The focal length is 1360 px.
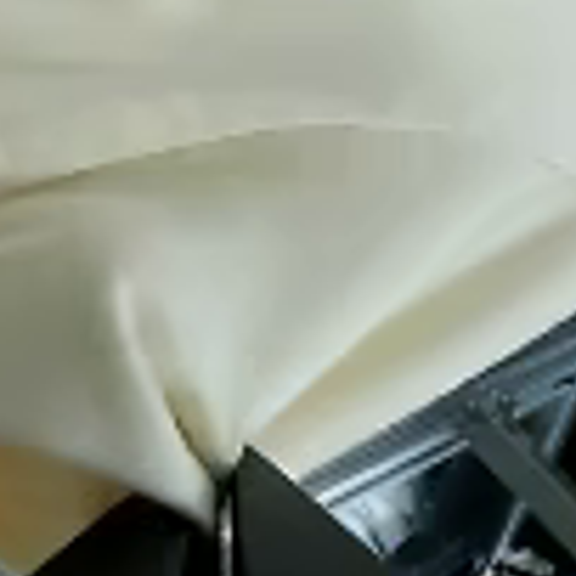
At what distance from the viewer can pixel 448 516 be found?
0.683 meters

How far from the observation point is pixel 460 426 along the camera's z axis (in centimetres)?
61.4

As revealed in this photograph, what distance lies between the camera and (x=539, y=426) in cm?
70.7

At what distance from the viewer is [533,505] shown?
582 millimetres

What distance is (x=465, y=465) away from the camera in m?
0.637

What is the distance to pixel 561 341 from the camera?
2.318 ft

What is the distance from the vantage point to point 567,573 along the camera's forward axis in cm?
77.6

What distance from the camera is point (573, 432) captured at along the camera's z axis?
29.59 inches
